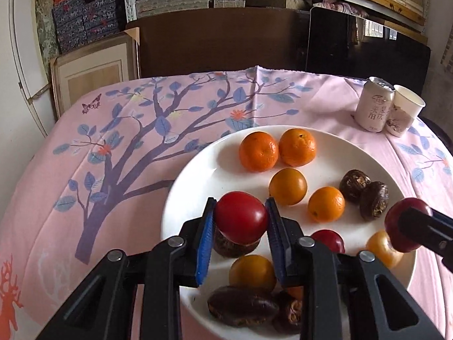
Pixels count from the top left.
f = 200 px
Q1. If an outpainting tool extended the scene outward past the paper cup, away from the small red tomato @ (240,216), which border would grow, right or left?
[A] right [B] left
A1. [A]

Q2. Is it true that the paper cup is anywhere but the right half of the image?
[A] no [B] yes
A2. [A]

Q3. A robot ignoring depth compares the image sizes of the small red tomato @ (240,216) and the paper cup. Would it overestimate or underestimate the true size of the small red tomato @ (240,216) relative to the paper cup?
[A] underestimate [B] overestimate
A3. [B]

